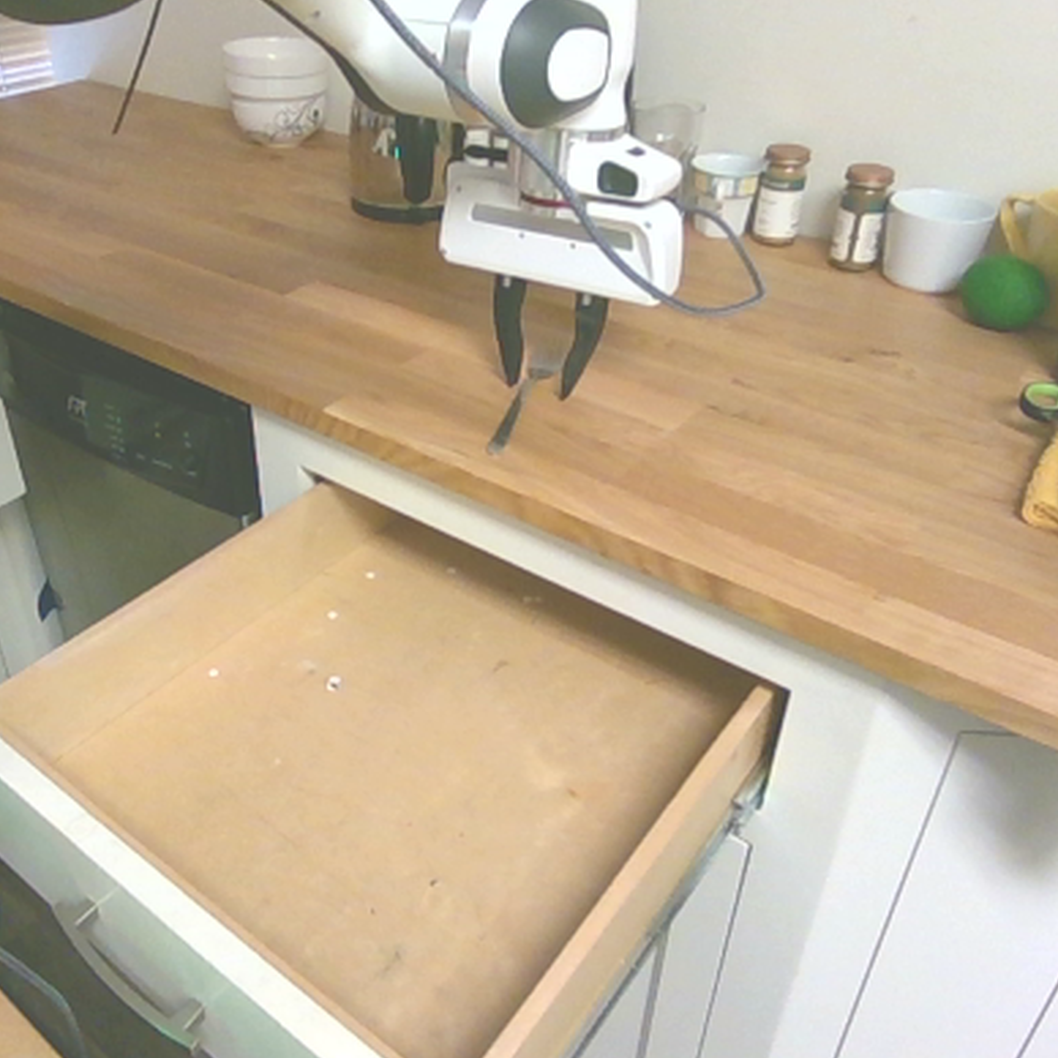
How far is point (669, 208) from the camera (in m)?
0.782
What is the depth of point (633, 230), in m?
0.786
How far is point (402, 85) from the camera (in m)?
0.730
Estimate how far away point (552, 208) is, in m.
0.803
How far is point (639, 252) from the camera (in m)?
0.789
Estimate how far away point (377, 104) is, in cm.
76.6
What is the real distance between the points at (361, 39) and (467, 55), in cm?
8.3
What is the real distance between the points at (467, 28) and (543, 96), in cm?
6.5
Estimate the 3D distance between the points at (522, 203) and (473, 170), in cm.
6.0
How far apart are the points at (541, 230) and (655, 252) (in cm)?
9.6
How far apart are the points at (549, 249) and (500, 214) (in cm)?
5.1
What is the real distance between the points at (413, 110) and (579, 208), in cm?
14.8
